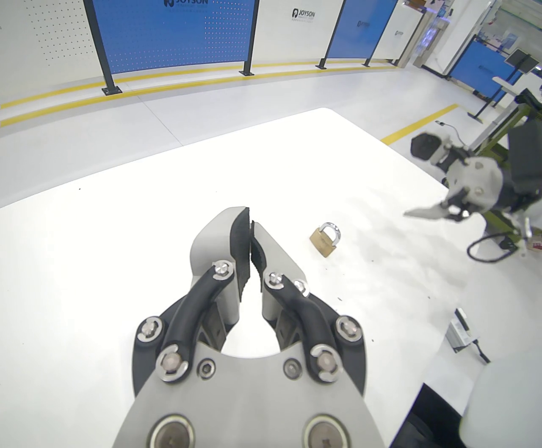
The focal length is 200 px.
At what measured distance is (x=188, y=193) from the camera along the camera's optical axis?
37.7 centimetres

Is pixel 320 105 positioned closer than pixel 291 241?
No

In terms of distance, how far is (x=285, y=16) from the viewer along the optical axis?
7.002ft

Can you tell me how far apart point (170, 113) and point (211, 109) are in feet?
1.116

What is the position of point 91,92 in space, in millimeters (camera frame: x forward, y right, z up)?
(1522, -1327, 1080)

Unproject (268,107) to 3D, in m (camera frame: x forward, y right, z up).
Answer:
(1.928, 0.118, 1.146)

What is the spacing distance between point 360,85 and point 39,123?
142.69 inches

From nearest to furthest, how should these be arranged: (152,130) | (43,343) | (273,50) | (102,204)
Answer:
1. (43,343)
2. (102,204)
3. (152,130)
4. (273,50)

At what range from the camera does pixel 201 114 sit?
1642 millimetres

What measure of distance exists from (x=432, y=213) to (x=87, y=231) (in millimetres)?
524

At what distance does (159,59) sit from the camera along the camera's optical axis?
66.24 inches

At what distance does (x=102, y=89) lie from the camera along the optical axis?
157.4cm

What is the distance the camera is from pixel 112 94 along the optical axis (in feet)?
5.146

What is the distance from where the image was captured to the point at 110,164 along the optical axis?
1180mm

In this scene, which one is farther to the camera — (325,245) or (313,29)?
(313,29)

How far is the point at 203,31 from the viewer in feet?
5.674

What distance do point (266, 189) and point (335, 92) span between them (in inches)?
109.97

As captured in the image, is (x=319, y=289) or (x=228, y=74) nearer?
(x=319, y=289)

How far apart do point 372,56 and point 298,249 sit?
4916 mm

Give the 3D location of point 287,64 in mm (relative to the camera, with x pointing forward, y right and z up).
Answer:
(2695, 425, 2219)

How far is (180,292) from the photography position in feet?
0.915

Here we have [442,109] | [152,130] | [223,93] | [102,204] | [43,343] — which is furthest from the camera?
[442,109]

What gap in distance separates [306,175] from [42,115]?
1.933m
